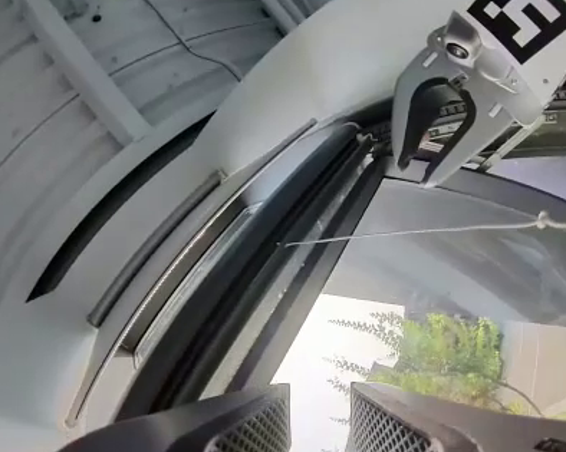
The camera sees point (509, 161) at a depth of 275 mm.
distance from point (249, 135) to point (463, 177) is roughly 623 mm
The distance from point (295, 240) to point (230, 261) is 85 mm.
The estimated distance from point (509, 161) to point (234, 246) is 490 mm.
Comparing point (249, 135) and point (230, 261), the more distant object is point (249, 135).
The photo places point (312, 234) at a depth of 297 mm.
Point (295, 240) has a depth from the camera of 282 mm.
